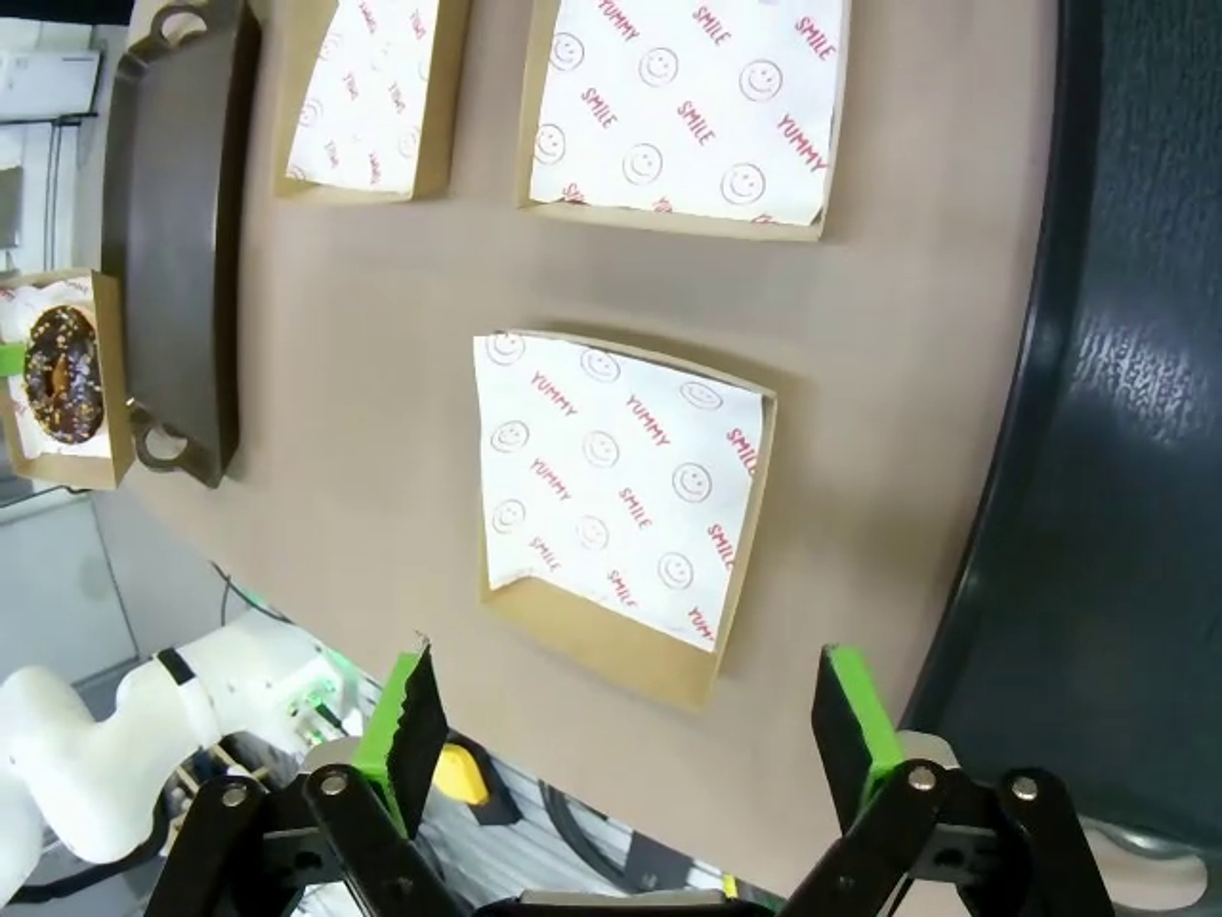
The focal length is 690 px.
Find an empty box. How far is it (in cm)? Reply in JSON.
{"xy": [621, 505], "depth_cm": 32.0}
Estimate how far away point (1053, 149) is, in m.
0.169
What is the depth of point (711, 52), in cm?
24.1
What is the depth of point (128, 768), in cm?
51.4
